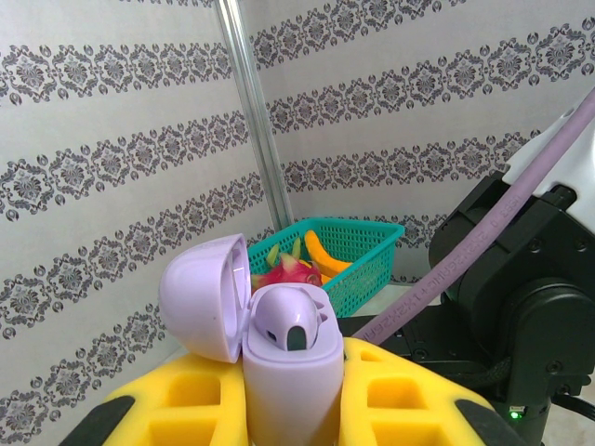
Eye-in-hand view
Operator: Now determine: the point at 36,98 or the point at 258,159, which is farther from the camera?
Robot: The point at 258,159
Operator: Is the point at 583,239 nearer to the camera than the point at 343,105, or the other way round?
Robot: The point at 583,239
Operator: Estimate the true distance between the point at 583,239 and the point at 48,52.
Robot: Approx. 61.3 cm
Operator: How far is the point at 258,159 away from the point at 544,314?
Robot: Approx. 72.5 cm
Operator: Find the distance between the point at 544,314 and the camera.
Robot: Approx. 13.9 cm
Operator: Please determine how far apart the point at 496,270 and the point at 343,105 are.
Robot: Approx. 59.5 cm
